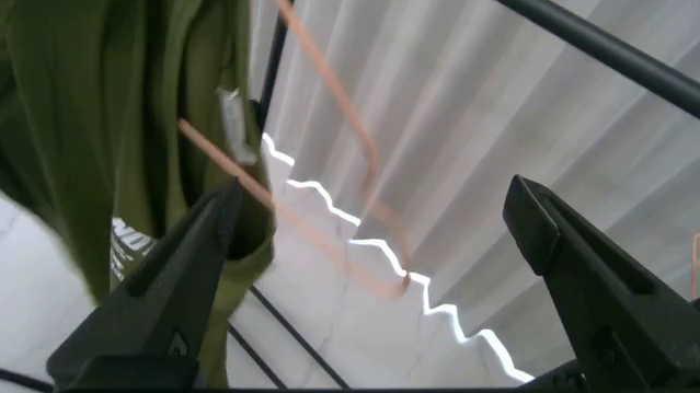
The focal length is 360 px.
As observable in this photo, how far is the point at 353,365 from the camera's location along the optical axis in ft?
3.899

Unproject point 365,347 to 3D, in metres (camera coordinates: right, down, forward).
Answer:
(0.054, 0.536, 1.246)

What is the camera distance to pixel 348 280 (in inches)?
55.69

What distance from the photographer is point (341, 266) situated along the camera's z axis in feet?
4.765

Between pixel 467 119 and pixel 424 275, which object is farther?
pixel 424 275

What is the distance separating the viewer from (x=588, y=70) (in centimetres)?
87.0

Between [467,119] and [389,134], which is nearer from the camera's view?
[467,119]

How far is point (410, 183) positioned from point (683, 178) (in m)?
0.761

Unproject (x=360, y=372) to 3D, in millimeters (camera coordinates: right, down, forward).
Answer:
(36, 594, 1180)

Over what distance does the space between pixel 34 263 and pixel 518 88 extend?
1.530m

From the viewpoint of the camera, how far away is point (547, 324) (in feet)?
3.991

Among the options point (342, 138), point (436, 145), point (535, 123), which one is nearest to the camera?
point (535, 123)

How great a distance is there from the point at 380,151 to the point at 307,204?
45.9cm

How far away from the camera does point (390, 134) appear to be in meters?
1.306

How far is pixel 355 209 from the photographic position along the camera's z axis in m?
1.575

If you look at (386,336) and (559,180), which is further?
(386,336)

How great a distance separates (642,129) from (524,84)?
298 millimetres

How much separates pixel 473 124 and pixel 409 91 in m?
0.243

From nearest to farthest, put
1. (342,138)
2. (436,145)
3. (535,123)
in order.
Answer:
(535,123)
(436,145)
(342,138)

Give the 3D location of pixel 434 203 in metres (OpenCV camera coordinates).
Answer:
(0.311, 0.025, 1.309)

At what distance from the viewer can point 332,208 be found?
164.1 centimetres

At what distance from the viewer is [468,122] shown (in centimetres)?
111.0

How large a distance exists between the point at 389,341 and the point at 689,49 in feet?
3.813
